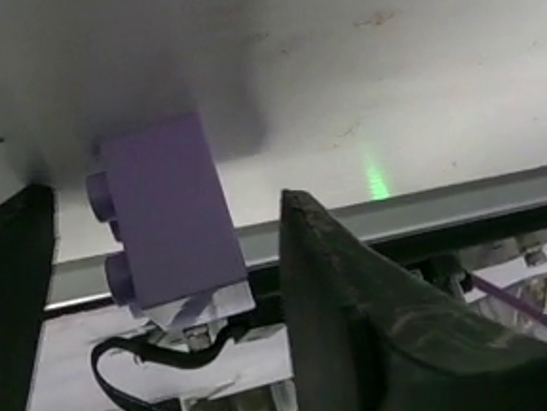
Query: Pixel (283, 174) is how far from the camera? A rough figure will do.
Result: roughly 18 cm
Query: please estimate depth for pixel (217, 84)
A rough figure will do.
Result: roughly 13 cm
Query: Is the separation between pixel (528, 12) and the camera under 30 cm? True or false?
Result: true
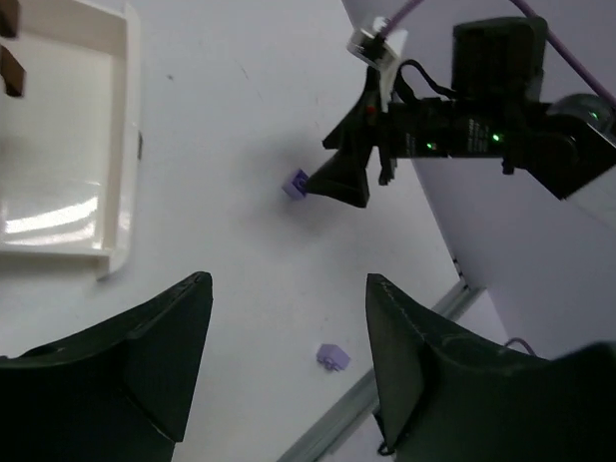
Query: Pixel (495, 241) is how far from the camera? A rough figure will do.
Result: roughly 76 cm
Query: please estimate depth for pixel (391, 167)
A rough figure will do.
Result: roughly 41 cm
Query: Is the separation between pixel (551, 333) and the camera under 40 cm? True or false?
Result: false
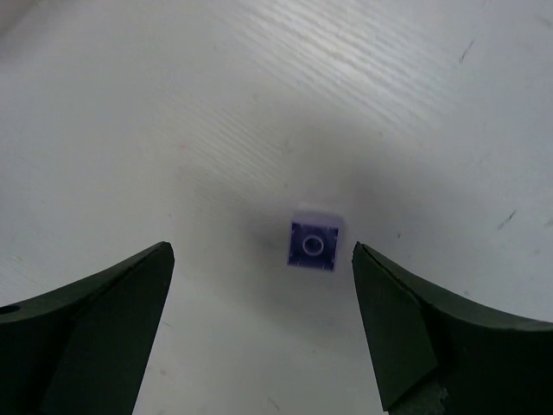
Query: Pixel (239, 362) is how far from the camera? A rough figure will do.
Result: roughly 28 cm
Query: please estimate depth for pixel (235, 314)
A rough figure will do.
Result: roughly 27 cm
Query: Is the separation between pixel (319, 301) and the camera under 20 cm? True or false?
Result: false
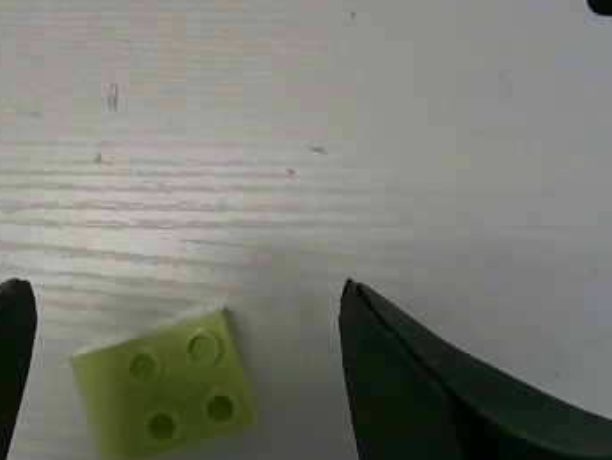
Query: Pixel (415, 329) is how far from the camera? A rough figure will do.
Result: roughly 12 cm
Query: please estimate depth for pixel (183, 366)
A rough figure will do.
Result: roughly 18 cm
Query: Is the separation between pixel (495, 6) and the camera under 50 cm? True or false?
Result: true
